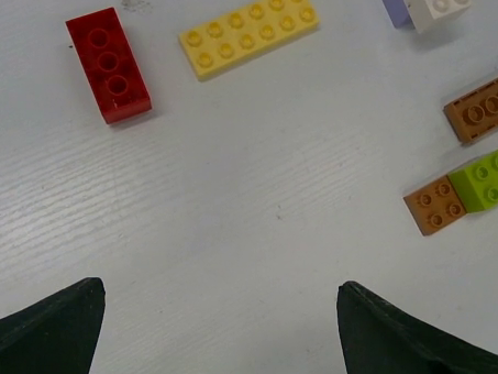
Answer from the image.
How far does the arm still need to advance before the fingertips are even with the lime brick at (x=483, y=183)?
12.8 centimeters
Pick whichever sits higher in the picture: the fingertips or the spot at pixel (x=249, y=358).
the fingertips
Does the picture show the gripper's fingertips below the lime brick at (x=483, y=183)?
yes
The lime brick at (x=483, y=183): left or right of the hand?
right
